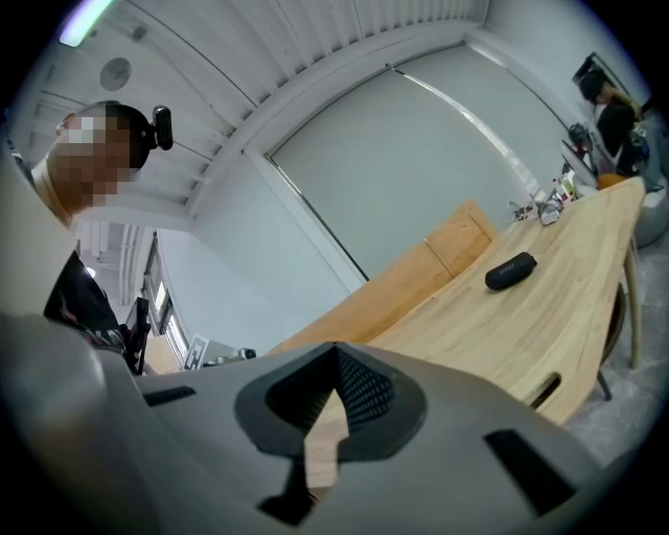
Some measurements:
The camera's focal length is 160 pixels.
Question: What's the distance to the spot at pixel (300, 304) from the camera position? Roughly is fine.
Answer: 1.04m

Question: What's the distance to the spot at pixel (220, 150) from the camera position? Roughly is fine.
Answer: 1.19m

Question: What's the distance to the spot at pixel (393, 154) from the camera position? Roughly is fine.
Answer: 1.04m

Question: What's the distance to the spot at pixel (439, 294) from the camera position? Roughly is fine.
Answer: 0.69m

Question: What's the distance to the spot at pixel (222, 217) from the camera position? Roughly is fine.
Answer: 1.28m

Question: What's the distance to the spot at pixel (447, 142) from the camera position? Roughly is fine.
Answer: 0.93m

